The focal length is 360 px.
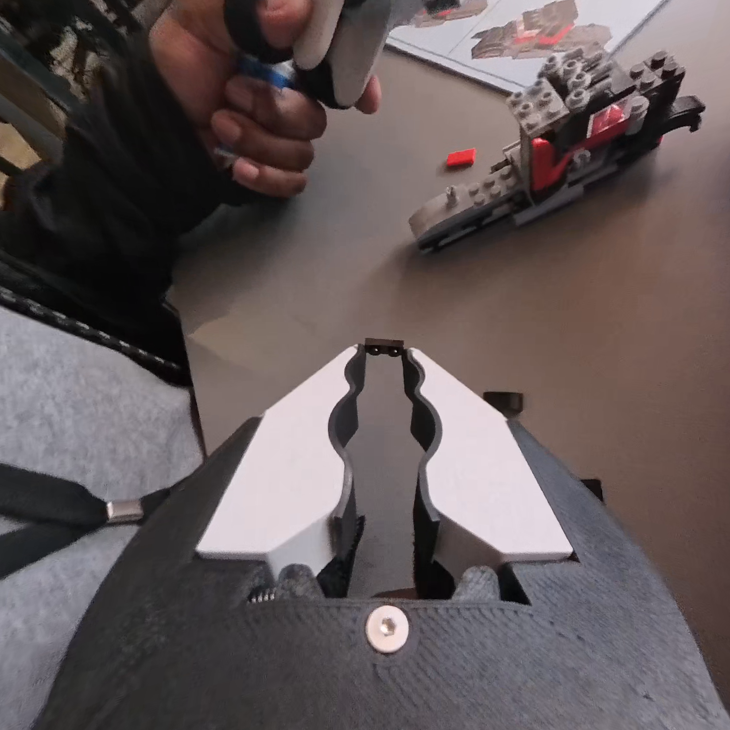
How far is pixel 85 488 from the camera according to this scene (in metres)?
0.17

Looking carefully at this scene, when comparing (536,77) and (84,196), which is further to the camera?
(84,196)

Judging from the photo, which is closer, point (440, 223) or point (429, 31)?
point (440, 223)

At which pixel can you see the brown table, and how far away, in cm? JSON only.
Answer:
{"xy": [562, 373], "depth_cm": 14.8}

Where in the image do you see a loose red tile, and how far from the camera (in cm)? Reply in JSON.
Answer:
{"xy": [460, 157], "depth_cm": 20.9}

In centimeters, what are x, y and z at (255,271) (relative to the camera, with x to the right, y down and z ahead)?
(-7.5, -6.3, 26.0)

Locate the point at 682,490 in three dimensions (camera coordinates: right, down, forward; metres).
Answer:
(0.113, 0.045, 0.117)

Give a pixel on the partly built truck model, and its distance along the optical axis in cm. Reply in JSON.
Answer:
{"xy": [557, 152], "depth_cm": 14.3}

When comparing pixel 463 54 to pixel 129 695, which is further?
pixel 463 54

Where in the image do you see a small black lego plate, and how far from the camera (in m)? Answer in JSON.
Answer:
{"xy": [383, 345], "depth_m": 0.145}

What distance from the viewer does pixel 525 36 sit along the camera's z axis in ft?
0.73

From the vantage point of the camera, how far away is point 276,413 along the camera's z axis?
0.321ft

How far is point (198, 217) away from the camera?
0.28 m

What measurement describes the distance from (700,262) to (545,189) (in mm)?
69

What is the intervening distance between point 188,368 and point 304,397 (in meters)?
0.21

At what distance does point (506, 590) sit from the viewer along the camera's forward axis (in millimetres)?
59

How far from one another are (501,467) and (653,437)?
91mm

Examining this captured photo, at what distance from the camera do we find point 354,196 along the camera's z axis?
24.2cm

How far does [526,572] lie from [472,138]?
23.3cm

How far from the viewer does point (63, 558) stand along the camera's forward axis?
0.15m

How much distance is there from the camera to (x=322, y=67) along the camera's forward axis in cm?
21.4
